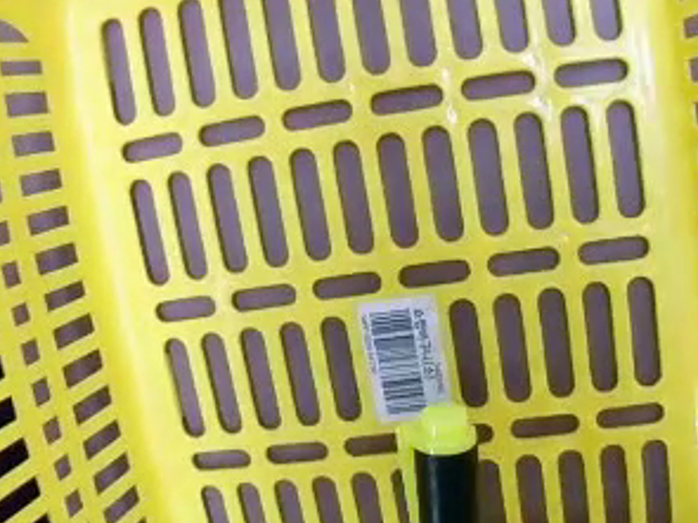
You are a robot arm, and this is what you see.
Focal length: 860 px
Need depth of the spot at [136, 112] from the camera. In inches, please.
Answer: Estimated at 10.8 in.
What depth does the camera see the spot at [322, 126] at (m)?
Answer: Depth: 0.260 m.
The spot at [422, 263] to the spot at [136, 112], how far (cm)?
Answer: About 10.6 cm, straight-line.
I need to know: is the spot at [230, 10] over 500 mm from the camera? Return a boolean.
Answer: false
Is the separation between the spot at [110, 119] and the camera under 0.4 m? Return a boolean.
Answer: true
